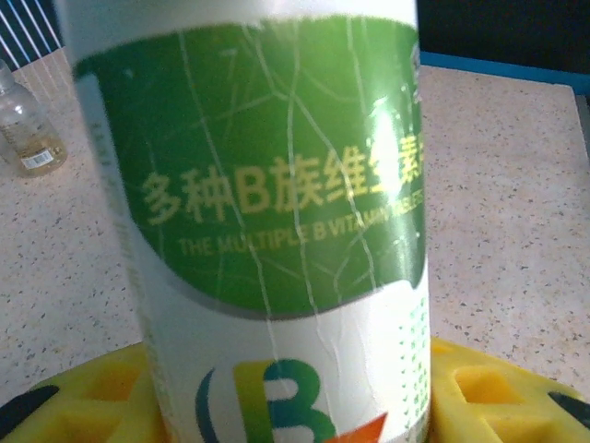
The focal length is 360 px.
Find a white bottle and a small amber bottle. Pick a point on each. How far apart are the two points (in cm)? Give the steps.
White bottle: pixel (277, 221), depth ~ 4.4 cm
Small amber bottle: pixel (28, 129), depth ~ 31.2 cm
Difference across the image ~ 24.6 cm
Depth difference = 31.2 - 4.4 = 26.8 cm
Straight-line distance = sqrt(difference across the image**2 + depth difference**2) = sqrt(24.6**2 + 26.8**2) = 36.4 cm
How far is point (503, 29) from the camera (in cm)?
46.7
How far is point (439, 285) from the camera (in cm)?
24.8
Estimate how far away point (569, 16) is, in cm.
43.3
